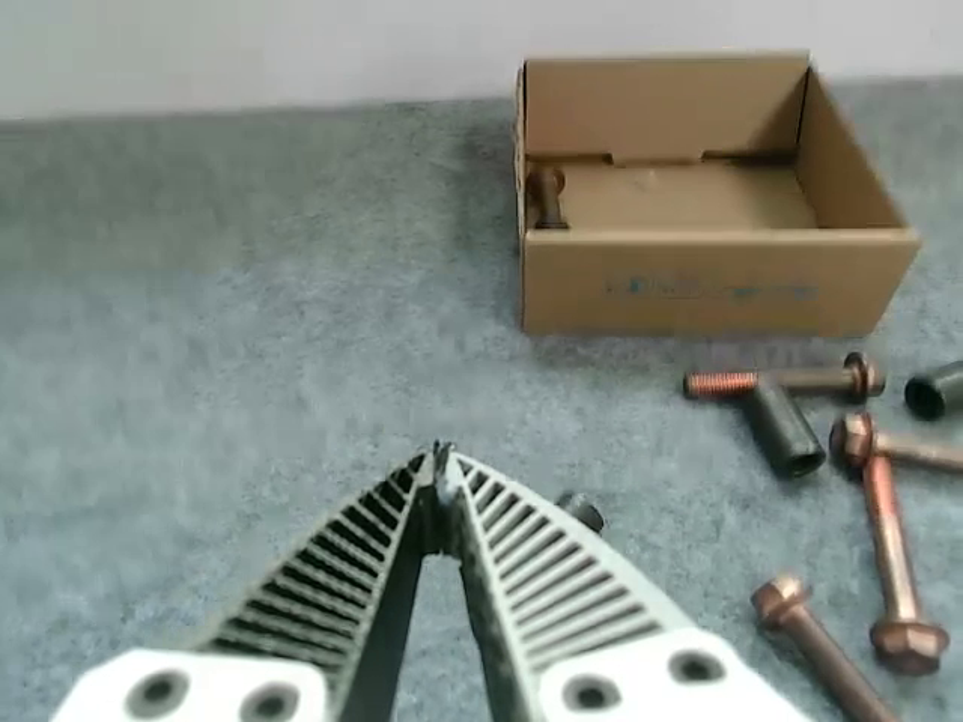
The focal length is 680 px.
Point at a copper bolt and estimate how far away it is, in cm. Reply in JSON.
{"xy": [858, 439], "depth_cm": 24.3}
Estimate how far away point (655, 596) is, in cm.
8.8
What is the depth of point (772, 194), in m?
0.36
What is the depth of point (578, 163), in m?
0.39
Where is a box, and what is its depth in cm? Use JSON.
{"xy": [727, 209], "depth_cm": 35.4}
